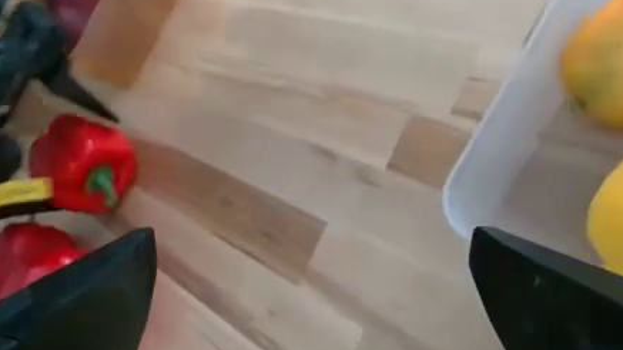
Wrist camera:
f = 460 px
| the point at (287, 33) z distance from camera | 36 cm |
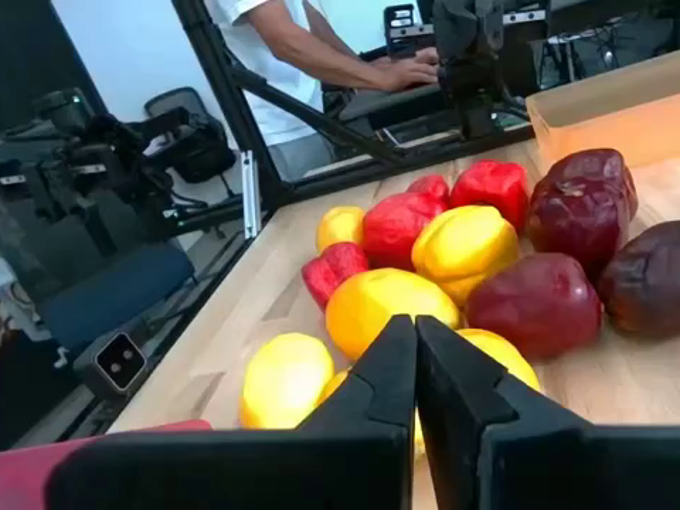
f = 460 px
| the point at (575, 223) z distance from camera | 30 cm |
